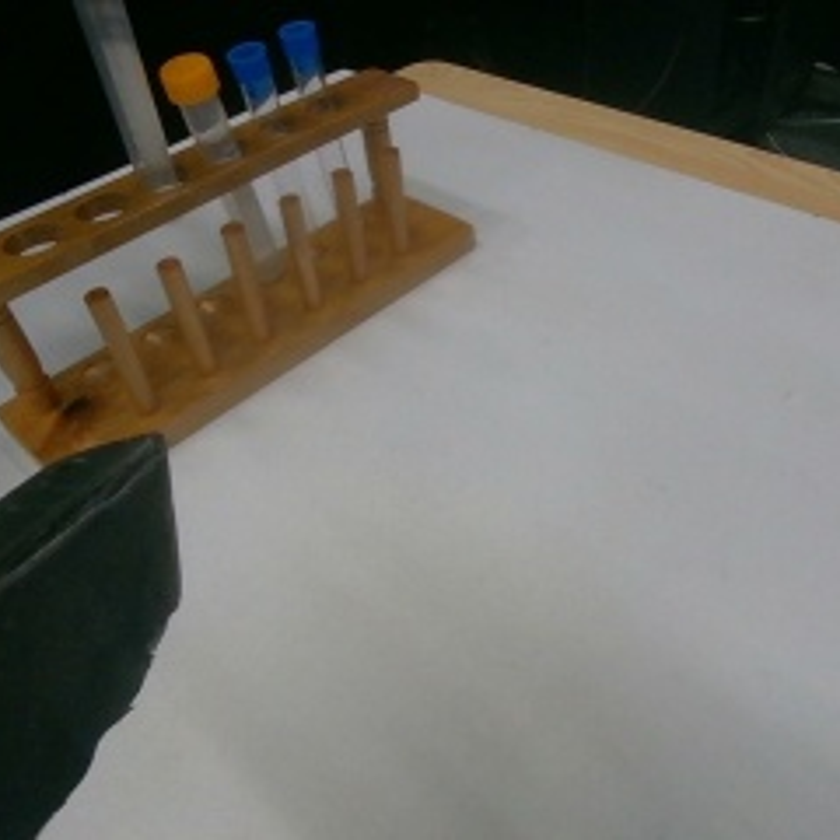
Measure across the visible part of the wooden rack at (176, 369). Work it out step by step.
True size ≈ 20.1 cm
Opposite edges: (7, 373), (405, 190)
Size in pixels = √((405 − 7)² + (373 − 190)²) = 438 px
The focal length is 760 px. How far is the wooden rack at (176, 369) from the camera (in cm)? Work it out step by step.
Distance from the camera = focal length × true size ÷ size in pixels = 760 × 20.1 ÷ 438 = 34.9 cm
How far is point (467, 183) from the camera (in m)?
0.478
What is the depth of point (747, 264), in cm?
39.8
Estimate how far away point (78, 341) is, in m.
0.386
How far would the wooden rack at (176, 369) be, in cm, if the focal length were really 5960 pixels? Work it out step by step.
Distance from the camera = focal length × true size ÷ size in pixels = 5960 × 20.1 ÷ 438 = 273.5 cm
